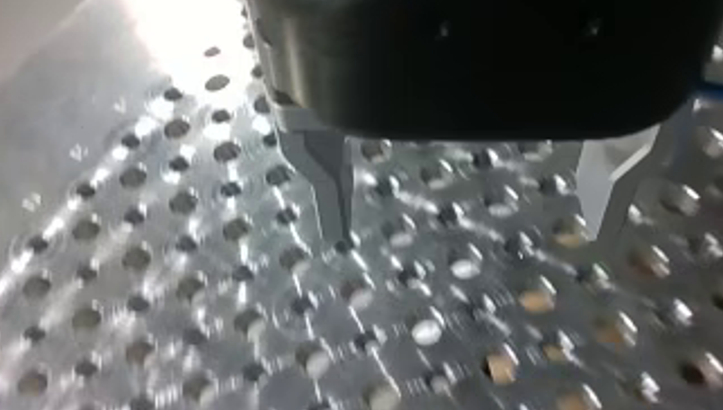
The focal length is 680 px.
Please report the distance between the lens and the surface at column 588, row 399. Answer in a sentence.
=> The surface at column 588, row 399 appears at a camera distance of 6.0 in.
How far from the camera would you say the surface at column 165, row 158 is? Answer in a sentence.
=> Looking through the camera, the surface at column 165, row 158 is about 8.3 in away.
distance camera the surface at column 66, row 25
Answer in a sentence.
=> The distance from the camera to the surface at column 66, row 25 is 9.9 in.
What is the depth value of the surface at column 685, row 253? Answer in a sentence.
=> In camera coordinates, the surface at column 685, row 253 has a depth of 6.5 in.
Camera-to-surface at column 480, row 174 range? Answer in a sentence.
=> The surface at column 480, row 174 has a depth from the camera of 7.3 in.
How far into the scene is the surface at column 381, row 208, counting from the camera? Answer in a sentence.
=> From the viewpoint of this photo, the surface at column 381, row 208 is 7.4 in away.
